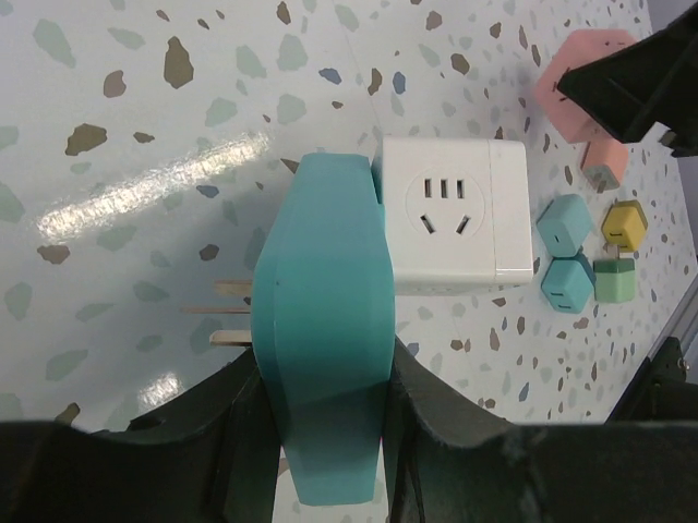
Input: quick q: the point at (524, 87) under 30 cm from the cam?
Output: No
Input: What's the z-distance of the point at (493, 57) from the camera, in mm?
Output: Somewhere near 356 mm.
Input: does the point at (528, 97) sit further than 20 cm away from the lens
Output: Yes
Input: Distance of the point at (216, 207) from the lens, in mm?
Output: It's roughly 220 mm from the lens.
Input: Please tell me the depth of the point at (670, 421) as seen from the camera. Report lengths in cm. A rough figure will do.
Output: About 48 cm from the camera.
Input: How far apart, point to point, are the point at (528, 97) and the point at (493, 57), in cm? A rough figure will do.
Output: My estimate is 6 cm.
